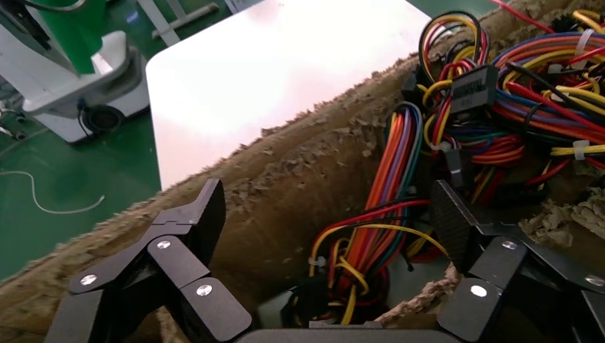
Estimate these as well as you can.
The spot at pixel (174, 7) further away than the spot at pixel (601, 96)? Write 1 for yes and 0 for no.
1

Need the farther of the spot at pixel (50, 122) and the spot at pixel (89, 72) from the camera.
the spot at pixel (50, 122)

Depth estimate for the spot at pixel (570, 101), please. Use cm. Round it. Write numbers in words.
twelve centimetres

Camera-to-spot at pixel (60, 72) range (cm)? Round it. Write numbers in words.
one hundred sixty centimetres

